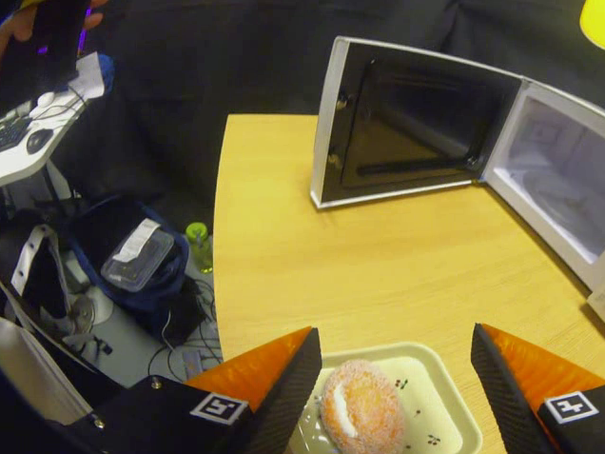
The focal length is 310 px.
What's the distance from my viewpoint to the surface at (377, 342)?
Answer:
26.1 cm from the camera.
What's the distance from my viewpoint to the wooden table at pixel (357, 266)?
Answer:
33.5 cm from the camera.
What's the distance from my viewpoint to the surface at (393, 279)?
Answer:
32.1 cm from the camera.
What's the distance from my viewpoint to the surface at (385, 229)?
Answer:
38.3 cm from the camera.
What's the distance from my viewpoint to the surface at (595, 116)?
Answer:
22.0 cm from the camera.
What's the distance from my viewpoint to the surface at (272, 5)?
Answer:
79.6 cm from the camera.
